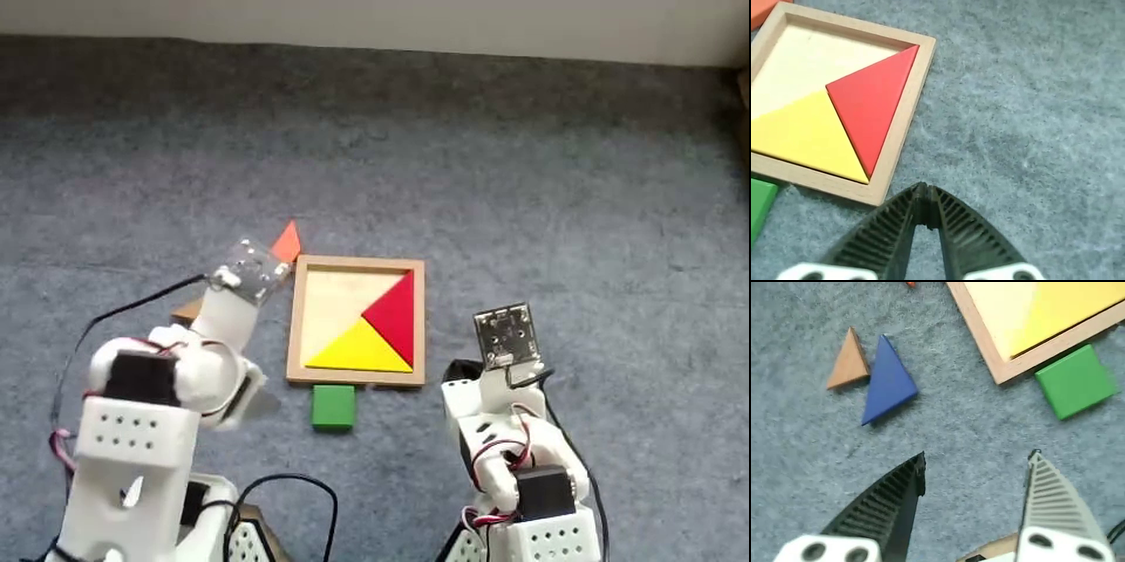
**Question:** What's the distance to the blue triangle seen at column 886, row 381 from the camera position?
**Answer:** I'd say 18.3 cm.

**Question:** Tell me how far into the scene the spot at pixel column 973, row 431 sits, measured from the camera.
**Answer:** The spot at pixel column 973, row 431 sits about 18.9 cm away.

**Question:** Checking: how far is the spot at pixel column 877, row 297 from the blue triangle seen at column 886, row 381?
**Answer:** About 5.9 cm, straight-line.

